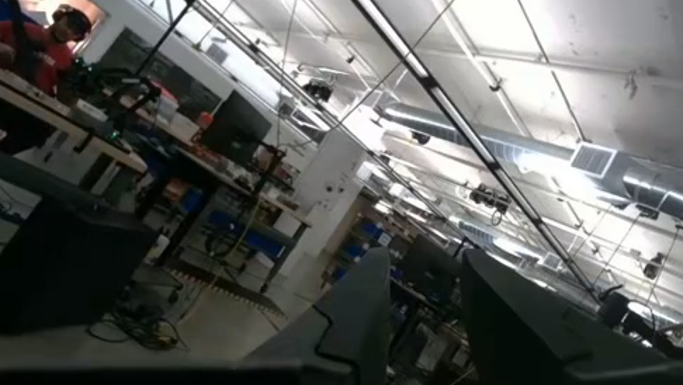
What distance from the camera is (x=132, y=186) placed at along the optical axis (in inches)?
110.39

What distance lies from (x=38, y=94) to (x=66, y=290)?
0.918 metres

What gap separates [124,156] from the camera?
243.1cm

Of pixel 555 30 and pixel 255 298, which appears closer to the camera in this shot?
pixel 555 30

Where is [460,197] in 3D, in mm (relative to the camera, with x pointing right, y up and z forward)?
(1568, -64, 5873)

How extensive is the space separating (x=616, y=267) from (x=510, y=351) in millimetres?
6226

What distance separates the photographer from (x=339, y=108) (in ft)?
19.787

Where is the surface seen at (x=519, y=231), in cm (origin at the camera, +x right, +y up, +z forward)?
(228.3, -49.6, 564.9)

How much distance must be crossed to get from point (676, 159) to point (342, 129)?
11.561 feet

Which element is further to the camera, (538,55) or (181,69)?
(181,69)

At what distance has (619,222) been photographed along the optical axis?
5154 mm

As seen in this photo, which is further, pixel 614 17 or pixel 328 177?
pixel 328 177

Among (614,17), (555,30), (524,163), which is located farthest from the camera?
(524,163)

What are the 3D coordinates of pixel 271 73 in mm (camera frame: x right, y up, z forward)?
(-865, 1510, 5886)

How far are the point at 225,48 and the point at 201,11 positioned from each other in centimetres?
48.7

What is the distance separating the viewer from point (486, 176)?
19.070 feet

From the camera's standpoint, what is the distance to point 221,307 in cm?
388.7

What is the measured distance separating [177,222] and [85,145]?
1.538 m

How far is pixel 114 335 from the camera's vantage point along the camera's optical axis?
2.518m

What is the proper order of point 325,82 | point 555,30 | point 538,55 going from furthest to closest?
point 325,82, point 538,55, point 555,30

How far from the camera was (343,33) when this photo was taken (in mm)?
5166

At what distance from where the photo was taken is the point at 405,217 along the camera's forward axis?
593.7cm

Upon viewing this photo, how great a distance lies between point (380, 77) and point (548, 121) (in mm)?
2115
